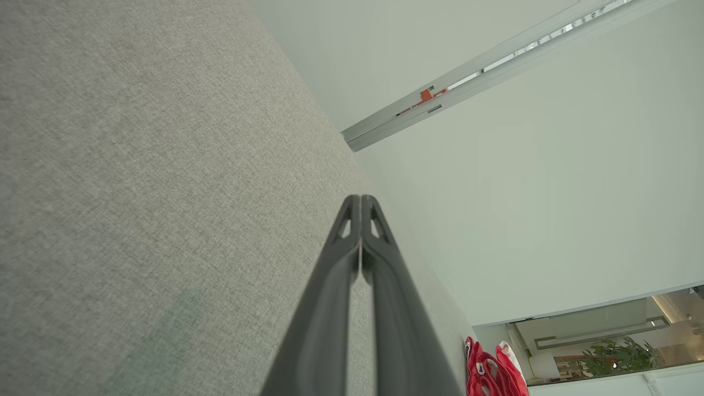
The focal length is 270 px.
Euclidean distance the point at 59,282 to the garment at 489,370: 23 inches
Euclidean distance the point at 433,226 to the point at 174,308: 32 inches
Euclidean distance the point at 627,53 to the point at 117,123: 33 inches
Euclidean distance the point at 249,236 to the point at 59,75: 5 inches
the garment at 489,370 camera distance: 18 inches
